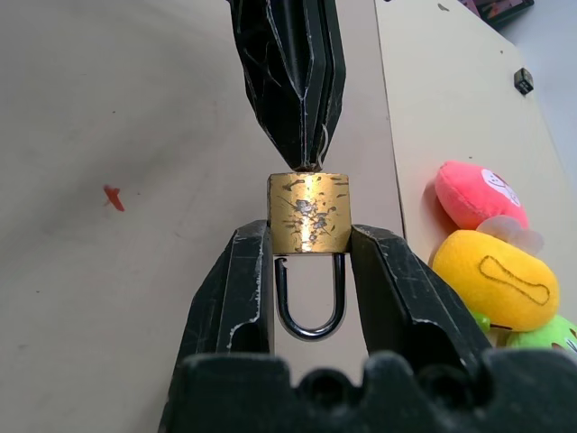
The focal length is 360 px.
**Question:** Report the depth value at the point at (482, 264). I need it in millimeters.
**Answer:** Roughly 264 millimeters.

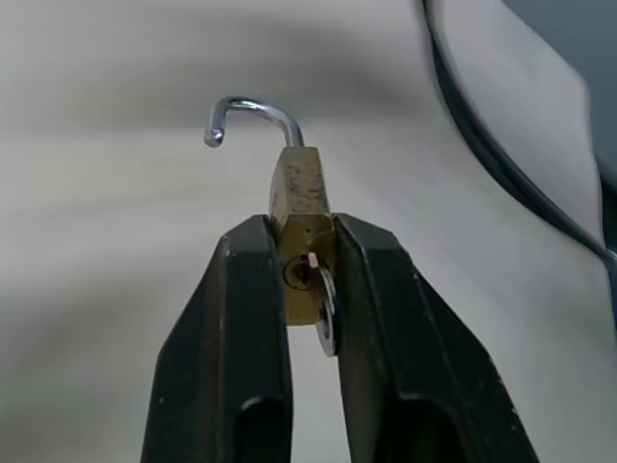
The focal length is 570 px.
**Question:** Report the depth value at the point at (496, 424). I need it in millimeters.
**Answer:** Roughly 65 millimeters.

